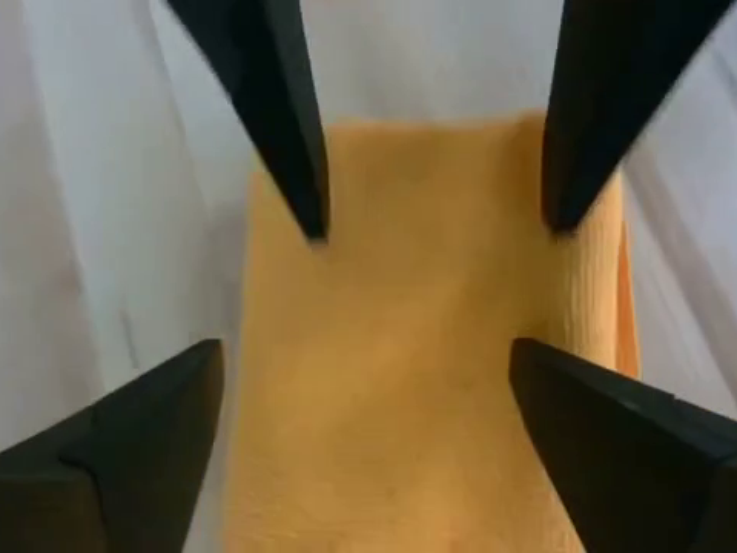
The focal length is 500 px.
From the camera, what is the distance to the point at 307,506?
0.116 meters

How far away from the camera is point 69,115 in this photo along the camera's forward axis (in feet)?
0.556

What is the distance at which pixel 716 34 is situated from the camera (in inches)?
6.82

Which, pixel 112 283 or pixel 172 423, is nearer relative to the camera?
pixel 172 423

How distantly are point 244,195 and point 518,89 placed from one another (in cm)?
9.8

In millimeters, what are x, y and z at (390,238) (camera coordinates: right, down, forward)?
(5, -9, 123)

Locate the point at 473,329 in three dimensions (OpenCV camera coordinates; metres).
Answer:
(0.025, 0.012, 0.120)

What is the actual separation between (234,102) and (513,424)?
0.091 meters

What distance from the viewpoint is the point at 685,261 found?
159mm

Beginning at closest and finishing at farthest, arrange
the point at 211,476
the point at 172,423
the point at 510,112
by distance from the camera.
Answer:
1. the point at 172,423
2. the point at 211,476
3. the point at 510,112

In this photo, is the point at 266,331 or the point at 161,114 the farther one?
the point at 161,114

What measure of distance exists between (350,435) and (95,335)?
93mm

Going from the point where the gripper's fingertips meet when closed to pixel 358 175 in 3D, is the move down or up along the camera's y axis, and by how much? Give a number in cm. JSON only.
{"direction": "up", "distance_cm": 4.3}

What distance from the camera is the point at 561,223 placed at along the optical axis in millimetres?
105

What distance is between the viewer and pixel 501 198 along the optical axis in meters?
0.123

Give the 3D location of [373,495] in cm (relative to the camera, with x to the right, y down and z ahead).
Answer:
(0.1, 5.1, 11.6)

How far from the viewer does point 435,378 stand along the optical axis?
0.391 feet

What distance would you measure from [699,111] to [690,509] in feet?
0.486

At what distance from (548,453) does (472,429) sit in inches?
0.92

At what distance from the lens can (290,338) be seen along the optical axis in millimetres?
121

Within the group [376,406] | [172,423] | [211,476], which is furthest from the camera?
[211,476]

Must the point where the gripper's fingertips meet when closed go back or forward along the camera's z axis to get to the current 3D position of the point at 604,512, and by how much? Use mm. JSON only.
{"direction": "back", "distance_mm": 28}

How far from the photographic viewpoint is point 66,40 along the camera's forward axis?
0.175 m

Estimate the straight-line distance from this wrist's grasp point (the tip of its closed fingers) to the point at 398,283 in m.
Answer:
0.020

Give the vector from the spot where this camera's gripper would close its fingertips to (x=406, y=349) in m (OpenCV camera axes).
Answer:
(0.006, 0.000, 0.010)

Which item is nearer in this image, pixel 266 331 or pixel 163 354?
pixel 266 331
